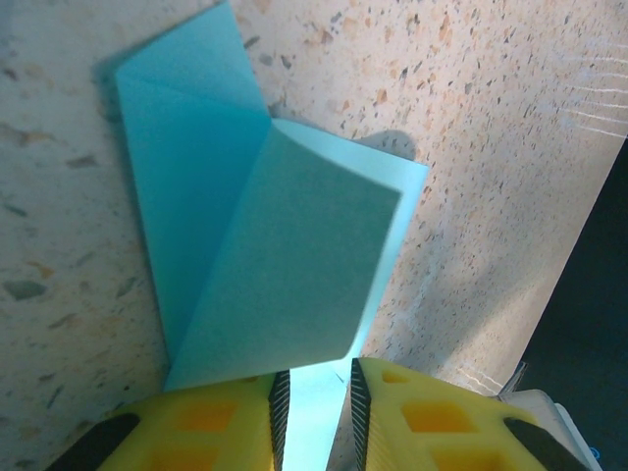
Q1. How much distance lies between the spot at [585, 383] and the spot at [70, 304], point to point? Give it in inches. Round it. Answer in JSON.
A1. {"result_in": 28}

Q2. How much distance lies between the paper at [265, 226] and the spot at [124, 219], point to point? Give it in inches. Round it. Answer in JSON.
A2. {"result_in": 1}

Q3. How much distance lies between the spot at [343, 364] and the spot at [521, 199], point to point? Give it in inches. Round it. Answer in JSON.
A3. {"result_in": 6}

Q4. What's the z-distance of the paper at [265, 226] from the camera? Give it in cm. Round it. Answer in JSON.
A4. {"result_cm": 7}

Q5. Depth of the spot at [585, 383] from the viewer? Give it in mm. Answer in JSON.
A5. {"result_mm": 573}

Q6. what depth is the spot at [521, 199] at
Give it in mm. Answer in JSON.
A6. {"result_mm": 205}

